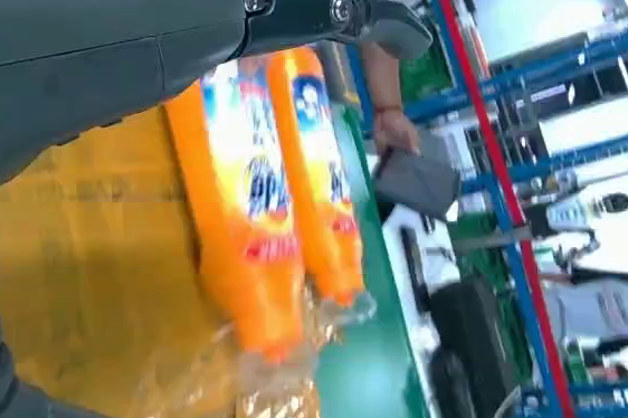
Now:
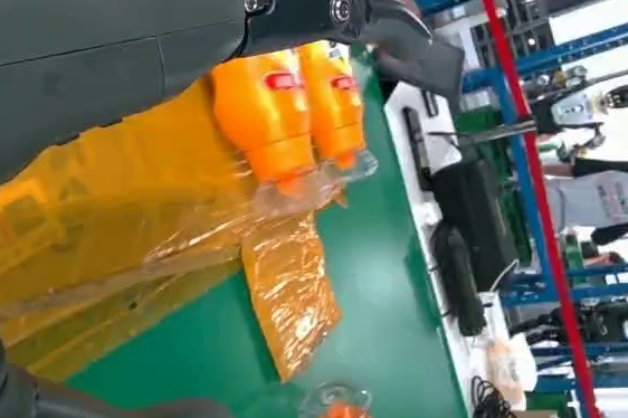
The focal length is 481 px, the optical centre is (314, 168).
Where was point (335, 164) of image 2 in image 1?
[334, 303]
